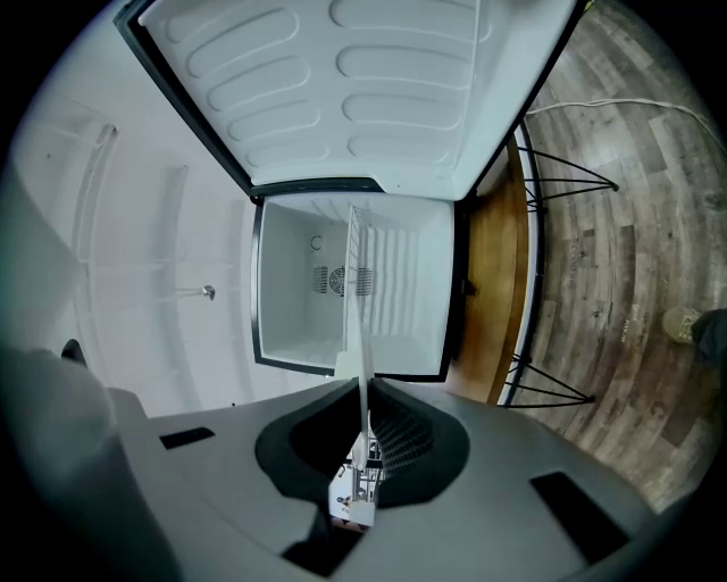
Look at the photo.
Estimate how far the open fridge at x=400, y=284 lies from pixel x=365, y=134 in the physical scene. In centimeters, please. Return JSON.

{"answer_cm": 43.3}

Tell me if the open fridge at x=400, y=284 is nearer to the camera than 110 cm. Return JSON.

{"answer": true}

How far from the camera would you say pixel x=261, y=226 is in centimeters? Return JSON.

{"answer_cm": 38.2}

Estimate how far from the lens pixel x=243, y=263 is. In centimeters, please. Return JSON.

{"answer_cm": 156.8}

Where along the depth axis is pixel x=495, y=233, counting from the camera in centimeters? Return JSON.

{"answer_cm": 29.1}

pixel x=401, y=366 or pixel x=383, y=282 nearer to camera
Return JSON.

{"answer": "pixel x=401, y=366"}

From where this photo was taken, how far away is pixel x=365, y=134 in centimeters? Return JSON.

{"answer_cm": 24.4}

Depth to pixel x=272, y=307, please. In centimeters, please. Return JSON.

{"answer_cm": 44.3}

